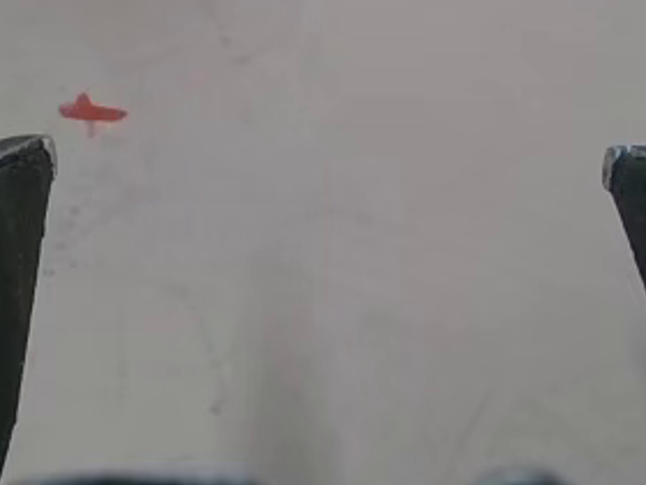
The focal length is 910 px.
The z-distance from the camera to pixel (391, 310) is 7.5 inches.
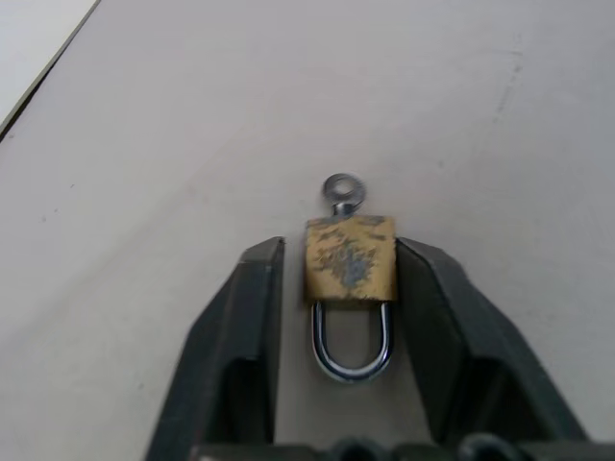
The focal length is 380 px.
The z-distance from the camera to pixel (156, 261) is 4.6 inches.
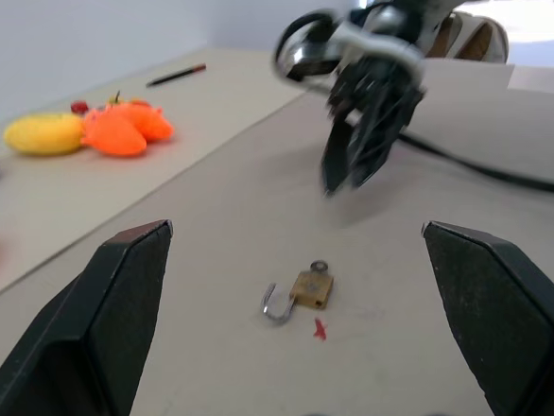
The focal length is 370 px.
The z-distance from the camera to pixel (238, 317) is 9.2 inches.
